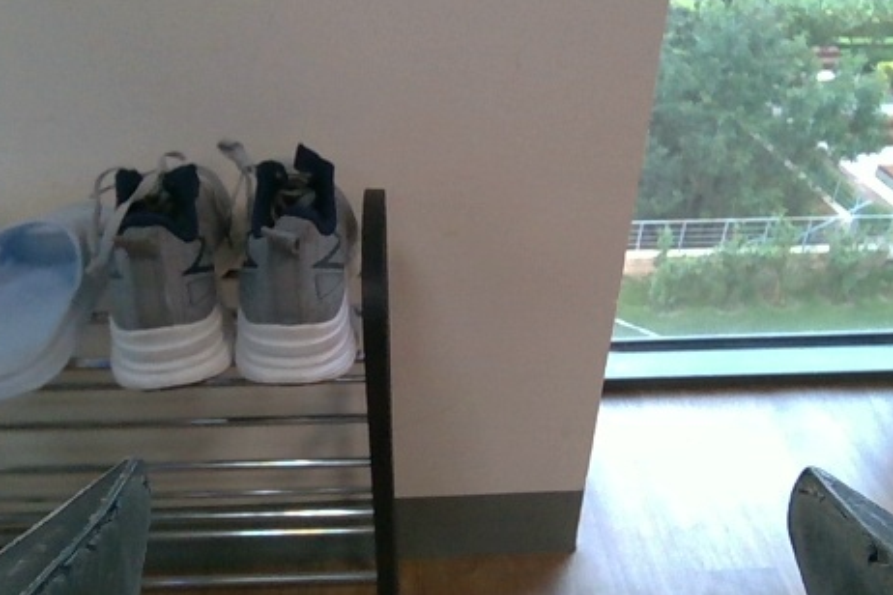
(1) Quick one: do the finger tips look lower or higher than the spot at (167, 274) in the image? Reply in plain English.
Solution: The finger tips are lower in the image.
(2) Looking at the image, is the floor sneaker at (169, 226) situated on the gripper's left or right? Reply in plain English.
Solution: Easy: left.
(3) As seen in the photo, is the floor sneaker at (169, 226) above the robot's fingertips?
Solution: Yes.
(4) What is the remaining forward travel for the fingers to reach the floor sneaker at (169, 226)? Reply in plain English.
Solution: Still 391 millimetres.
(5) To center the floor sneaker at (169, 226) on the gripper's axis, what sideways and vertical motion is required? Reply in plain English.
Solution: Move 167 millimetres to the left and 134 millimetres down.
